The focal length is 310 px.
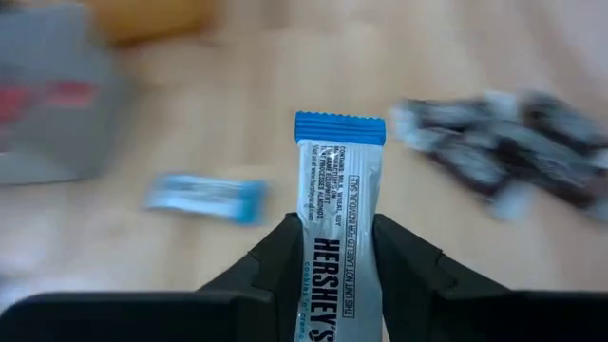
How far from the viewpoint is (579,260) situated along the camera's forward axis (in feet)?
0.57

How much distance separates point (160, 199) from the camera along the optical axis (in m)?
0.23

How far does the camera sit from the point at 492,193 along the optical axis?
190mm

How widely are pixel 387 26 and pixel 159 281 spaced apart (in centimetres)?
28.7

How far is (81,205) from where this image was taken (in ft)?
0.85

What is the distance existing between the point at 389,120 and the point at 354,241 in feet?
0.54

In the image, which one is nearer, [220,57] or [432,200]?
[432,200]

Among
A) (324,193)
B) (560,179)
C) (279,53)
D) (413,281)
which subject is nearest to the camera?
(413,281)

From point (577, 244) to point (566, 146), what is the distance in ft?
0.20

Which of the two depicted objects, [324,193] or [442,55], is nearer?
[324,193]

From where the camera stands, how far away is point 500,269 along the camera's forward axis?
0.18 m

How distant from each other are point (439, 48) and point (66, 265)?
35.0cm

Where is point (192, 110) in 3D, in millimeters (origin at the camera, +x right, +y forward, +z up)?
(-106, 284, 58)

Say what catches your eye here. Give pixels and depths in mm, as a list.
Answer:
- blue-and-white bar (339, 228): 95 mm

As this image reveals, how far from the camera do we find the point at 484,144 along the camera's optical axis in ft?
0.65

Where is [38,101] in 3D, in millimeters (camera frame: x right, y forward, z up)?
(-191, 217, 52)

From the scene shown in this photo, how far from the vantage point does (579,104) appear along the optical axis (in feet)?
0.70

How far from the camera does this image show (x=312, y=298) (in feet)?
0.29
